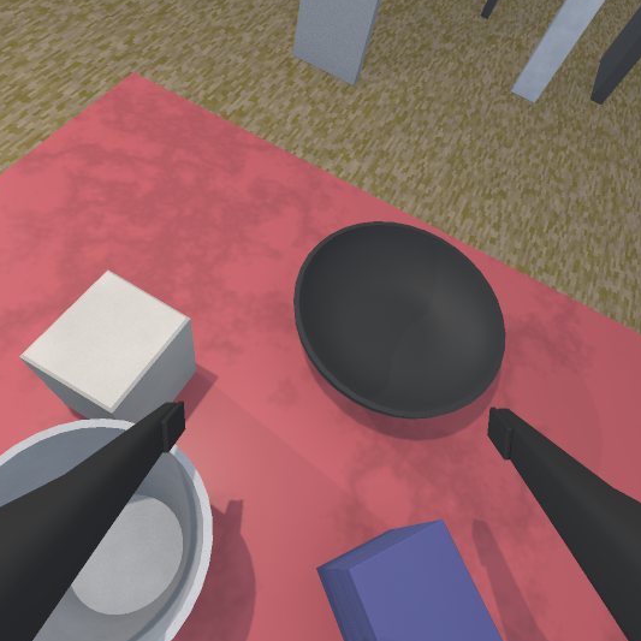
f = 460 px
How far away from the viewer does the cup located at (125, 556) sit, in cm? 22
I need to know if the spot at (492, 251) is closer than 200 centimetres to the camera. Reply YES or NO. YES
I'm checking: the bowl located at (398, 320) further than 20 centimetres from the camera? Reply YES or NO. YES
Camera distance of the block located at (116, 352), in cm? 20
